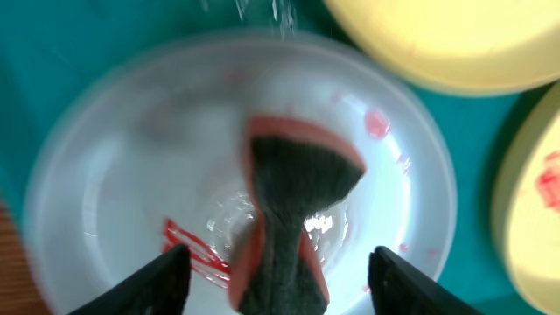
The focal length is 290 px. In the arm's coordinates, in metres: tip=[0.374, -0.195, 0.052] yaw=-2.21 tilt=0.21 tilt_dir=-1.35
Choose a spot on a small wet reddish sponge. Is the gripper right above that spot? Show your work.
Small wet reddish sponge: pixel (304, 165)
Spot straight below the gripper: (270, 218)
Error right in the picture ≈ 0.014 m
Error up in the picture ≈ 0.024 m
Picture right, in the arm's axes = (cos(yaw), sin(yaw)) = (cos(-2.21), sin(-2.21)) = (-0.597, -0.803)
Picture up, in the arm's axes = (-sin(yaw), cos(yaw)) = (0.803, -0.597)
Move = error right × picture right + error up × picture up = 0.014 × (-0.597, -0.803) + 0.024 × (0.803, -0.597) = (0.011, -0.026) m
Target = tip + move = (0.374, -0.195) + (0.011, -0.026) = (0.385, -0.221) m
Length of the move = √(0.011² + (-0.026)²) = 0.028 m
Lined up (within 0.02 m)? 0.028 ≥ 0.02, so no
